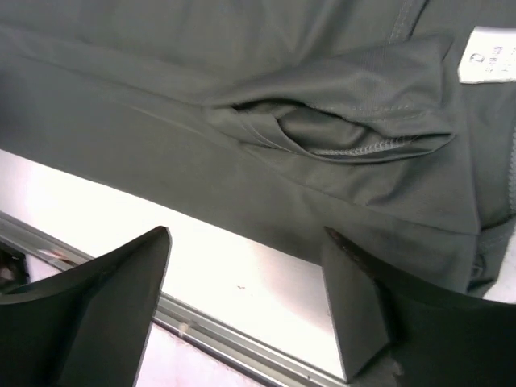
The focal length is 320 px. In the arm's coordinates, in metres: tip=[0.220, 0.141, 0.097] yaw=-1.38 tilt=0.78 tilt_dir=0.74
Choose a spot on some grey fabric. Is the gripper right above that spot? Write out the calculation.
Grey fabric: at (275, 120)
Where the gripper would land: (305, 195)
Offset right in the image ≈ -0.024 m
Offset up in the image ≈ 0.051 m
Image right, in the arm's axes = (cos(yaw), sin(yaw)) = (cos(-1.38), sin(-1.38)) = (0.190, -0.982)
Image up, in the arm's axes = (-sin(yaw), cos(yaw)) = (0.982, 0.190)
Move = offset right × image right + offset up × image up = -0.024 × (0.190, -0.982) + 0.051 × (0.982, 0.190) = (0.046, 0.033) m
Target = tip + move = (0.220, 0.141) + (0.046, 0.033) = (0.266, 0.174) m
Distance to move = √(0.046² + 0.033²) = 0.057 m
Lined up (within 0.02 m)? 0.057 ≥ 0.02, so no
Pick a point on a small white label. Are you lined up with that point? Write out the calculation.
Small white label: at (488, 62)
Where the gripper would land: (305, 195)
Offset right in the image ≈ 0.095 m
Offset up in the image ≈ 0.081 m
Image right, in the arm's axes = (cos(yaw), sin(yaw)) = (cos(-1.38), sin(-1.38)) = (0.190, -0.982)
Image up, in the arm's axes = (-sin(yaw), cos(yaw)) = (0.982, 0.190)
Move = offset right × image right + offset up × image up = 0.095 × (0.190, -0.982) + 0.081 × (0.982, 0.190) = (0.098, -0.078) m
Target = tip + move = (0.220, 0.141) + (0.098, -0.078) = (0.318, 0.063) m
Distance to move = √(0.098² + (-0.078)²) = 0.125 m
Lined up (within 0.02 m)? 0.125 ≥ 0.02, so no
